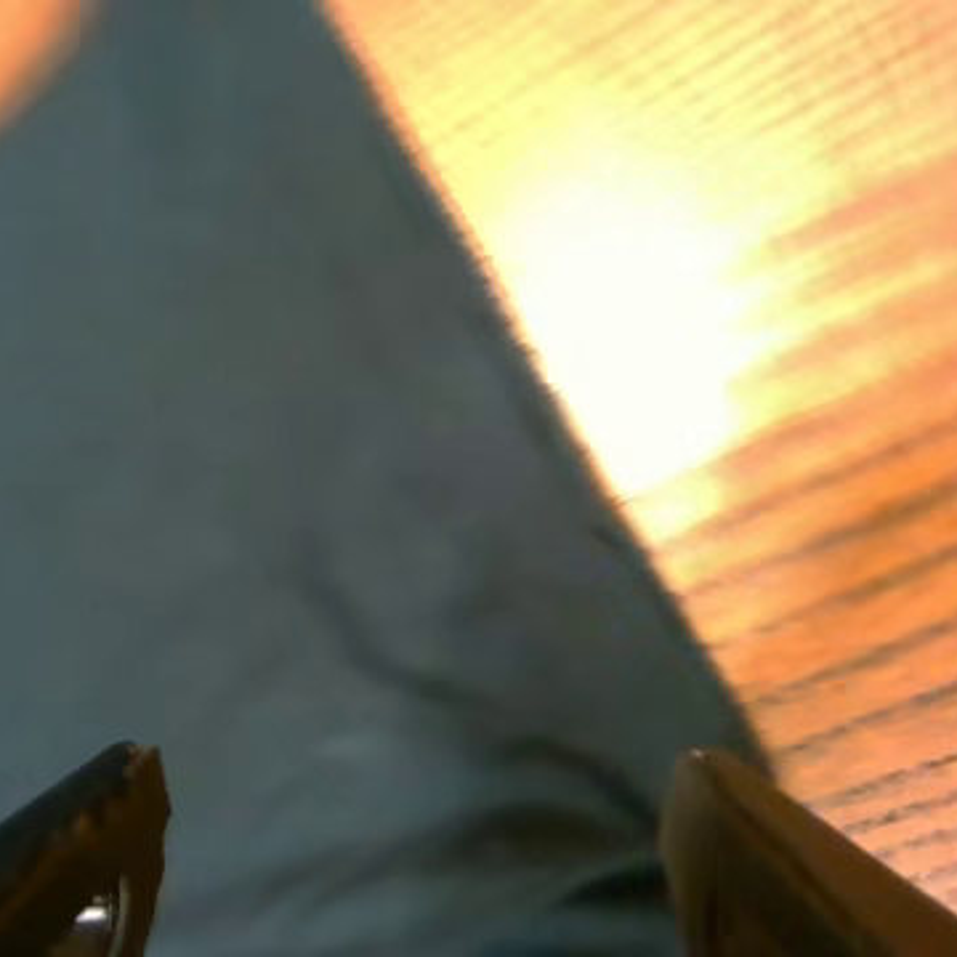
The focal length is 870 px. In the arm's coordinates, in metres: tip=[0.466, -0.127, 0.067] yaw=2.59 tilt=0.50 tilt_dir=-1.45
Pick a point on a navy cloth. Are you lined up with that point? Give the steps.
Navy cloth: pixel (144, 490)
Spot straight below the gripper: (539, 639)
Gap right in the image ≈ -0.092 m
Gap up in the image ≈ 0.027 m
Image right, in the arm's axes = (cos(yaw), sin(yaw)) = (cos(2.59), sin(2.59)) = (-0.852, 0.524)
Image up, in the arm's axes = (-sin(yaw), cos(yaw)) = (-0.524, -0.852)
Move = gap right × image right + gap up × image up = -0.092 × (-0.852, 0.524) + 0.027 × (-0.524, -0.852) = (0.064, -0.071) m
Target = tip + move = (0.466, -0.127) + (0.064, -0.071) = (0.530, -0.198) m
Length of the move = √(0.064² + (-0.071)²) = 0.096 m
Lined up (within 0.02 m)? 0.096 ≥ 0.02, so no
